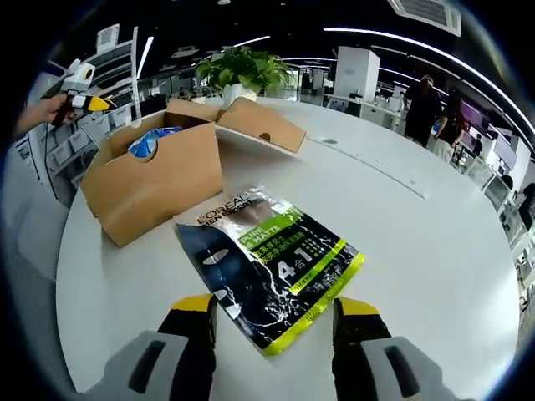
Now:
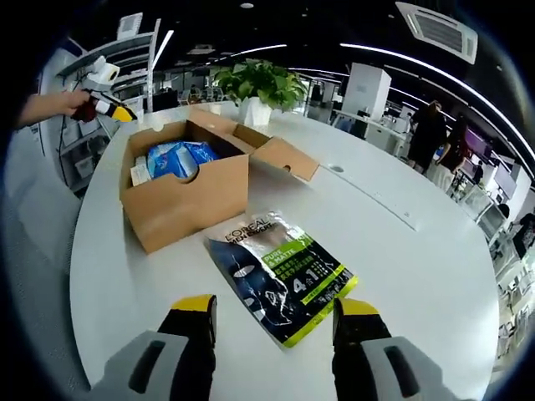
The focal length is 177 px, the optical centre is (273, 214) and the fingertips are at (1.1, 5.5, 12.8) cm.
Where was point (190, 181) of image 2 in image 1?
[150, 159]
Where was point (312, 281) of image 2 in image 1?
[303, 263]
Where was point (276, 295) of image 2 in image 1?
[255, 284]
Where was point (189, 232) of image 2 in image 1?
[161, 219]
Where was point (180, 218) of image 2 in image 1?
[146, 203]
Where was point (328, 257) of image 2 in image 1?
[324, 232]
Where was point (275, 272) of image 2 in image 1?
[254, 255]
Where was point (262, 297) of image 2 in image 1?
[236, 288]
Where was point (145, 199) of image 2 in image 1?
[103, 184]
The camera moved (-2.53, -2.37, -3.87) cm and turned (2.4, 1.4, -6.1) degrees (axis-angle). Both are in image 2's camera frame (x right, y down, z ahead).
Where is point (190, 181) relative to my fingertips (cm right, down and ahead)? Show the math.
In image 1: (150, 159)
Lens distortion: too large to triangulate
Depth ≈ 16.8 cm
Right of the camera ≈ -8.7 cm
Down from the camera ≈ -3.5 cm
From the fingertips = (right, down, depth) - fingertips = (-8.7, -3.5, 16.8) - (1.1, 5.5, 12.8) = (-9.8, -9.0, 4.0) cm
Between the fingers? no
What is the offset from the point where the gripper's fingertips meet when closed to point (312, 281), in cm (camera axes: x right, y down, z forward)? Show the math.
In image 1: (303, 263)
Lens distortion: too large to triangulate
Depth ≈ 17.8 cm
Right of the camera ≈ 4.2 cm
Down from the camera ≈ 7.3 cm
From the fingertips = (right, down, depth) - fingertips = (4.2, 7.3, 17.8) - (1.1, 5.5, 12.8) = (3.1, 1.8, 5.0) cm
Between the fingers? no
